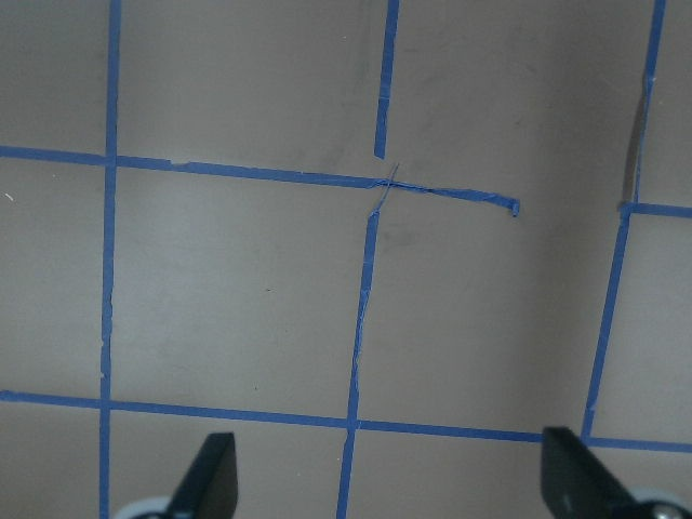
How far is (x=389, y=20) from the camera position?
0.44m

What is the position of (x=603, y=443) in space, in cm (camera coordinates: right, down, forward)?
(26.2, 18.7, 51.1)

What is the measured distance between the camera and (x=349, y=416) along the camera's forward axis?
0.50 m

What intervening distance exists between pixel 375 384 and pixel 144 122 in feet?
1.08

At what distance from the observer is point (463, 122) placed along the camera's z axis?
457 mm

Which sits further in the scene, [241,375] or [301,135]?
[241,375]

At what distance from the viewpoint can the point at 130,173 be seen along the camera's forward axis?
46.1 cm

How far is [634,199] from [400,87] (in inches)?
9.59

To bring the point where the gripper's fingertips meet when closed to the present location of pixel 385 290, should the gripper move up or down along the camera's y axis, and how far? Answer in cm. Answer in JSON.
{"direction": "up", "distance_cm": 3.0}

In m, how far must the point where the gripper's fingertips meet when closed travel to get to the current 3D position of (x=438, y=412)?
0.36

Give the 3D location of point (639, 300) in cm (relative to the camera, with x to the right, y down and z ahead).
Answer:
(28.4, 3.8, 48.7)

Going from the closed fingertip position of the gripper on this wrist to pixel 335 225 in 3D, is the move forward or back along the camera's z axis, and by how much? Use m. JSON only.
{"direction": "forward", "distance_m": 0.311}

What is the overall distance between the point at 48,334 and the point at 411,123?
40.1 centimetres

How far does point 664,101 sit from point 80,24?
0.53 meters

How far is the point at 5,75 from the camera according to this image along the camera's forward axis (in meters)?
0.45

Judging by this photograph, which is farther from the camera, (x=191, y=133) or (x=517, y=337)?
(x=517, y=337)

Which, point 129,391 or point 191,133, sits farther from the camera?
point 129,391

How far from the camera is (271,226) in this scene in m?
0.47

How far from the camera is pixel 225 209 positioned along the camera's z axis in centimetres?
46.8

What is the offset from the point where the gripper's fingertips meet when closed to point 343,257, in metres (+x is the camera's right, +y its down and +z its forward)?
(-0.016, -0.061, 0.316)

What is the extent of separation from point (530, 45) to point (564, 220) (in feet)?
0.53

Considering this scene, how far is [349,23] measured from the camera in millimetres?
442

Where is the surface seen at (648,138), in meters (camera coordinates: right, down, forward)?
(0.278, -0.113, 0.462)

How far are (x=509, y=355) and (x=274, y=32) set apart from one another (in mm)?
374

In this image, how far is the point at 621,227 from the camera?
475 millimetres
